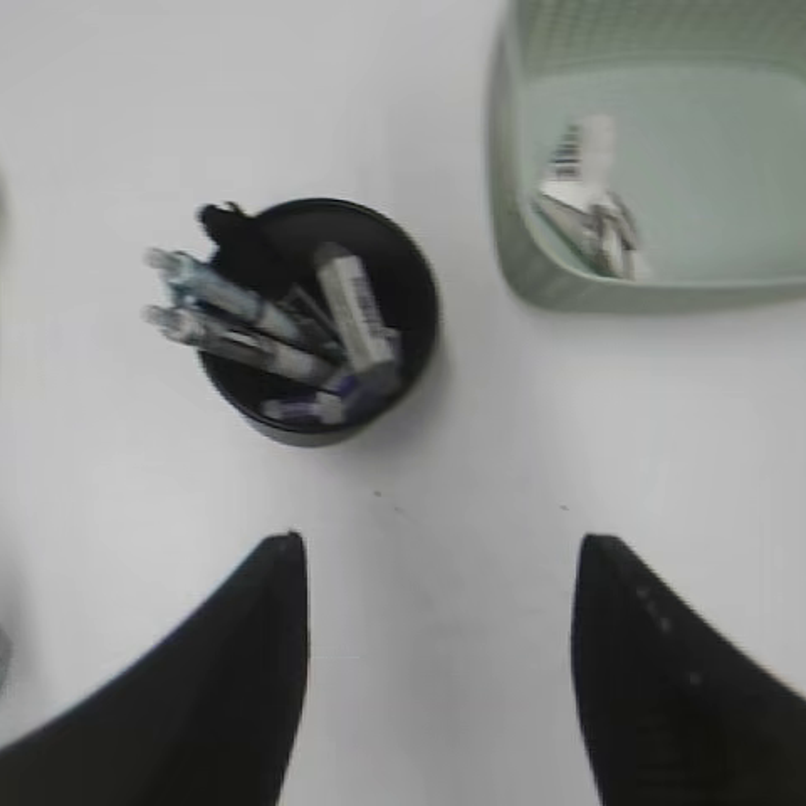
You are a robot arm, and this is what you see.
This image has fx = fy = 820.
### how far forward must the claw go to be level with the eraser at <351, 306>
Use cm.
18.5cm from the fingertips.

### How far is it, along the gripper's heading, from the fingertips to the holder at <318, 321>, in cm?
20.3cm or so.

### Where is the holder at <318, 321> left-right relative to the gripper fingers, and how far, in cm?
4.4cm left to line up with the holder at <318, 321>.

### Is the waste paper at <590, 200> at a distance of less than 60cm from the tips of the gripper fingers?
Yes

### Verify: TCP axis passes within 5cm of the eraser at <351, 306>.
Yes

